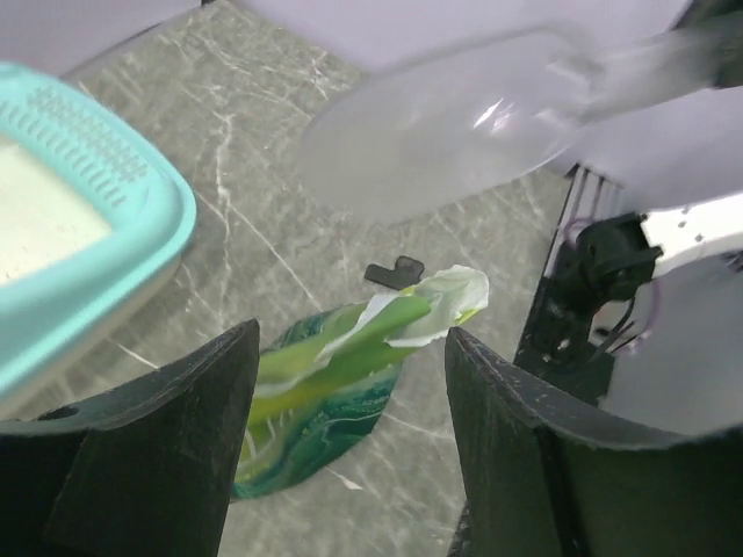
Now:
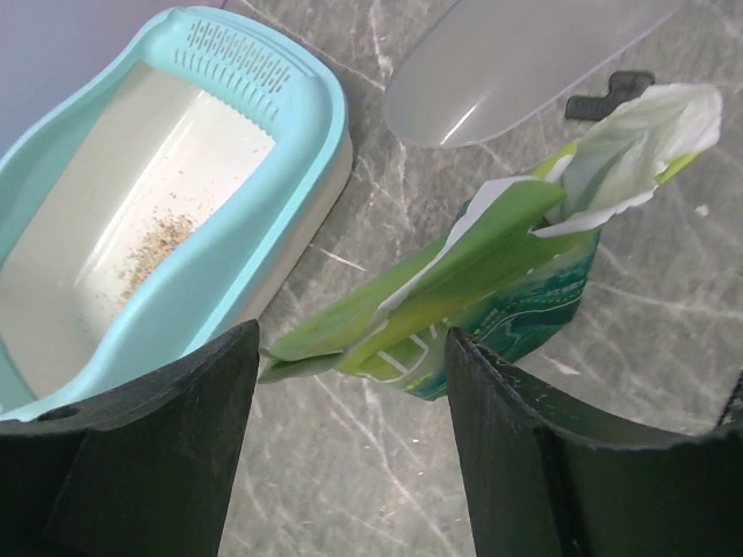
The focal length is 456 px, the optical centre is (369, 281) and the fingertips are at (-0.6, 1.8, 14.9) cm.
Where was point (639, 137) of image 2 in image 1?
[436, 297]
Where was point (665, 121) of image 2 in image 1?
[454, 289]
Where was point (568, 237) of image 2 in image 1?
[404, 349]
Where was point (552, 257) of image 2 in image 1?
[386, 365]
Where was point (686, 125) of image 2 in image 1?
[469, 293]
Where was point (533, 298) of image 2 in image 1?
[351, 407]
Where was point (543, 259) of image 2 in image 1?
[382, 365]
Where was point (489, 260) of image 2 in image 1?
[358, 353]
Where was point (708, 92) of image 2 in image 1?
[482, 276]
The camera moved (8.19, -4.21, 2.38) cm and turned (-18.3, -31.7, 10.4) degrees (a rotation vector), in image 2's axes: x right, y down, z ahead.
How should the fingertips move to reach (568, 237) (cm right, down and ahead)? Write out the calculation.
Same point in image 1: (404, 349)
Lens distortion: small
With the camera's turn undone = (404, 349) rotated by (18.3, 31.7, -10.4) degrees = (704, 160)
Shift in x = 704 - 568 = 136 px
Pixels from centre = 704 - 369 = 335 px
Depth = (focal length * move right - pixels from centre * move ahead) / shift = (456 * 8.19 - 335 * 2.38) / 136 = (3734.64 - 797.3) / 136 = 2937.34 / 136 = 21.6 cm
Right of the camera = (x - centre x) * depth / focal length = (568 - 369) * 21.6 / 456 = 9.4 cm
Down from the camera = (y - centre y) * depth / focal length = (237 - 281) * 21.6 / 456 = -2.1 cm
From the fingertips = (right, down, depth) - fingertips = (9.4, -2.1, 21.6) - (-0.6, 1.8, 14.9) = (10.0, -3.9, 6.7) cm
Is that point where the fingertips would close? no
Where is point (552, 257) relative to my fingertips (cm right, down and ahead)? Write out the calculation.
Same point in image 1: (386, 365)
Lens distortion: small
With the camera's turn undone = (386, 365) rotated by (18.3, 31.7, -10.4) degrees = (679, 184)
Shift in x = 679 - 552 = 127 px
Pixels from centre = 679 - 369 = 310 px
Depth = (focal length * move right - pixels from centre * move ahead) / shift = (456 * 8.19 - 310 * 2.38) / 127 = (3734.64 - 737.8) / 127 = 2996.84 / 127 = 23.6 cm
Right of the camera = (x - centre x) * depth / focal length = (552 - 369) * 23.6 / 456 = 9.5 cm
Down from the camera = (y - centre y) * depth / focal length = (257 - 281) * 23.6 / 456 = -1.2 cm
From the fingertips = (right, down, depth) - fingertips = (9.5, -1.2, 23.6) - (-0.6, 1.8, 14.9) = (10.1, -3.0, 8.7) cm
Is that point where the fingertips would close? no
